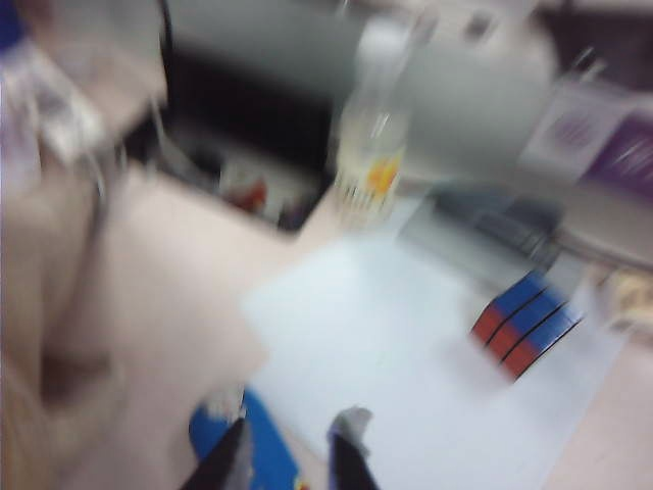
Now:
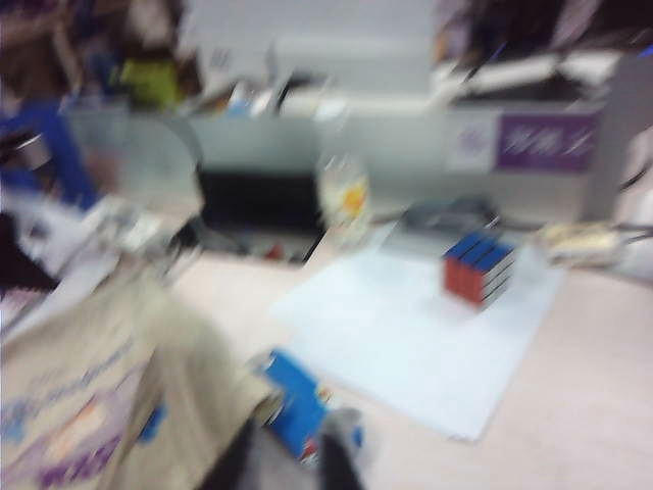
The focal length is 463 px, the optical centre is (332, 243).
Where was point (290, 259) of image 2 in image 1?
[277, 222]
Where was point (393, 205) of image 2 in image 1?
[428, 170]
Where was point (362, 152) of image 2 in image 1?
[409, 93]
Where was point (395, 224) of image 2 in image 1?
[424, 200]
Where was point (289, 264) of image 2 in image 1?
[275, 231]
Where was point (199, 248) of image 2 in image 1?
[154, 167]
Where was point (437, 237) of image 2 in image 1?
[475, 241]
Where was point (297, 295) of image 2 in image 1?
[279, 286]
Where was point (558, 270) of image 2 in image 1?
[617, 337]
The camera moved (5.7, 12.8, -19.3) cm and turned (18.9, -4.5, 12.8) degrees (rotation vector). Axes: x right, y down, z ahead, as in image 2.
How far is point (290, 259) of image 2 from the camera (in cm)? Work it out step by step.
In image 1: (277, 222)
Lens distortion: small
Corrected for the turn = (277, 222) rotated by (-18.9, 4.5, -12.8) degrees = (326, 386)
Parallax in y = 386 - 259 = 127 px
Pixels from centre = 386 - 243 = 143 px
Depth = (focal length * move down - pixels from centre * move ahead) / parallax = (463 * 12.8 - 143 * (-19.3)) / 127 = (5926.4 - (-2759.9)) / 127 = 8686.3 / 127 = 68.4 cm
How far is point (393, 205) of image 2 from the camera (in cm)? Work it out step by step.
In image 1: (428, 170)
Lens distortion: small
Corrected for the turn = (428, 170) rotated by (-18.9, 4.5, -12.8) degrees = (464, 299)
Parallax in y = 299 - 205 = 94 px
Pixels from centre = 299 - 243 = 56 px
Depth = (focal length * move down - pixels from centre * move ahead) / parallax = (463 * 12.8 - 56 * (-19.3)) / 94 = (5926.4 - (-1080.8)) / 94 = 7007.2 / 94 = 74.5 cm
